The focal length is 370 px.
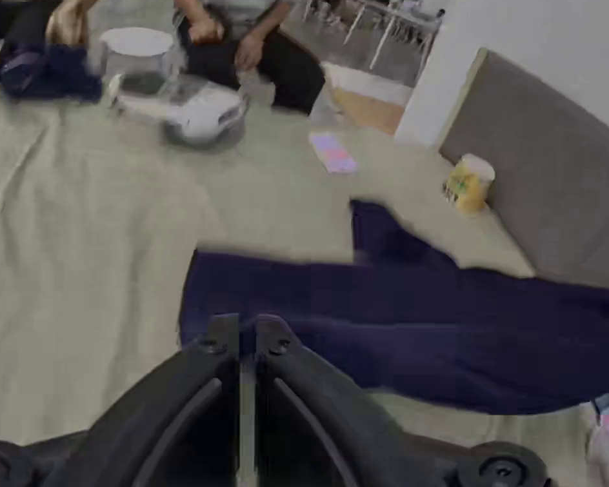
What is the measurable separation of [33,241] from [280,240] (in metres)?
0.368

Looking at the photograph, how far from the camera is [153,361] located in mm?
371

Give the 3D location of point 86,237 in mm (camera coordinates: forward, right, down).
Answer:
(443, -296, 2)

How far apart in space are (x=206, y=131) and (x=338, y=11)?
616.3cm

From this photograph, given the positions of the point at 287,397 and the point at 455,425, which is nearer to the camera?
the point at 287,397

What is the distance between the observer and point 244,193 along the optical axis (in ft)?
2.094

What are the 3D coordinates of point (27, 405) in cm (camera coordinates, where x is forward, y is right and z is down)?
(27.4, -25.9, 17.7)

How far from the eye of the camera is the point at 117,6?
10.892 ft

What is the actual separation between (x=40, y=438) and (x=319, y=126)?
92.7 cm

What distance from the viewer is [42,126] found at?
56.1 centimetres

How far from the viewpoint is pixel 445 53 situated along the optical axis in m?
1.285

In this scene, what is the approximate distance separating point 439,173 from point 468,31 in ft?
2.070

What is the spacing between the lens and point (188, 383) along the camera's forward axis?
0.262 ft

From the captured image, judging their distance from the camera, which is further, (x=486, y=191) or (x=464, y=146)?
(x=464, y=146)

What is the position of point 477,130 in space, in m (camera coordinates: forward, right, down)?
(0.987, 0.522, -0.309)

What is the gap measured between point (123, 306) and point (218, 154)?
1.318ft

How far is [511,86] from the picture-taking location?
0.854 meters

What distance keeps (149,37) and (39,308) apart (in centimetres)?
125.8

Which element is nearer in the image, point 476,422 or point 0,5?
point 476,422

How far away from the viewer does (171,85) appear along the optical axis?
0.723 metres

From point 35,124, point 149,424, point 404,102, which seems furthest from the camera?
point 404,102

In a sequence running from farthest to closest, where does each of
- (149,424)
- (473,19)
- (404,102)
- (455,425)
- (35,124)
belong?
(404,102)
(473,19)
(35,124)
(455,425)
(149,424)

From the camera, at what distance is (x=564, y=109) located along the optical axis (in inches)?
27.94
